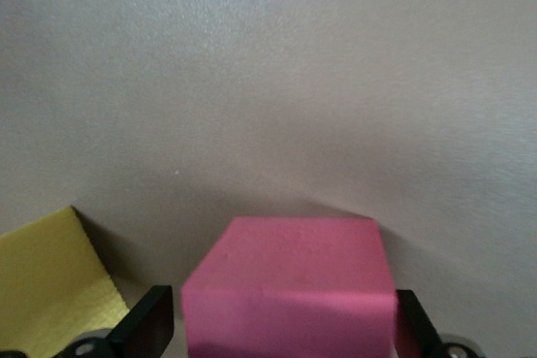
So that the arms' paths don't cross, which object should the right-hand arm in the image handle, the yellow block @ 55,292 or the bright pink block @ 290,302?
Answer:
the bright pink block
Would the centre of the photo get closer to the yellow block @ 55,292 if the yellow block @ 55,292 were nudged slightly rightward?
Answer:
yes
